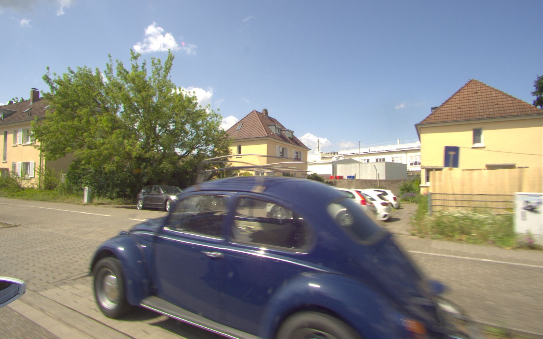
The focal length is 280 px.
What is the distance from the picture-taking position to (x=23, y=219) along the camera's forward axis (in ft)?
31.0

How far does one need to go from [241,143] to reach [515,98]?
81.5ft

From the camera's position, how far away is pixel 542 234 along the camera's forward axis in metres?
5.70

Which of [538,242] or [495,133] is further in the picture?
[495,133]

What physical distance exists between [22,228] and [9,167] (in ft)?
82.2

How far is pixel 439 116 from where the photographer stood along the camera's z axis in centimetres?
2283

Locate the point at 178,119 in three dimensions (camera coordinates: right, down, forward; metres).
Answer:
(-5.72, -3.25, 16.94)

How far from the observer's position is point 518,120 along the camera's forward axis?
19975mm

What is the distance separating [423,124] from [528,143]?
22.3 feet

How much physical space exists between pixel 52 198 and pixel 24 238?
1316 cm

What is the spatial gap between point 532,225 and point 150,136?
2104 centimetres

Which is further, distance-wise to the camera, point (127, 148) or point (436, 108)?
point (436, 108)

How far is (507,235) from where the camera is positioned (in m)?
6.29

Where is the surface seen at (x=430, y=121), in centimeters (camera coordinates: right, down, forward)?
(1303, -420, 2289)

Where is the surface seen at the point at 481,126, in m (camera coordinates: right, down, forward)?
(15.91, -3.48, 21.08)

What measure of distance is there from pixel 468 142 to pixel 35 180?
35834 mm

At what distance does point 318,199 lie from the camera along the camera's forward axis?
2149mm

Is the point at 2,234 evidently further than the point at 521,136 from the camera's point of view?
No

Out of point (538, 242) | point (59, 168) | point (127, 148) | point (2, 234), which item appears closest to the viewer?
point (538, 242)

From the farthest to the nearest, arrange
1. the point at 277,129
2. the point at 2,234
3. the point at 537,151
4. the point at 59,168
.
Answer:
1. the point at 277,129
2. the point at 59,168
3. the point at 537,151
4. the point at 2,234

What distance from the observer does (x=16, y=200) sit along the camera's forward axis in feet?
56.9

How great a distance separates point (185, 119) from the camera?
777 inches

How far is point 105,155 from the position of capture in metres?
16.0
